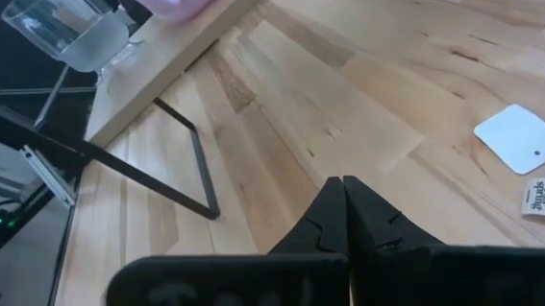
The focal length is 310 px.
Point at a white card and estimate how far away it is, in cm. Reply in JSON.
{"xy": [522, 139], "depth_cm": 20.9}
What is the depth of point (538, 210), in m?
0.178
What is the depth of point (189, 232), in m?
0.351
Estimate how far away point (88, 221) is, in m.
0.512
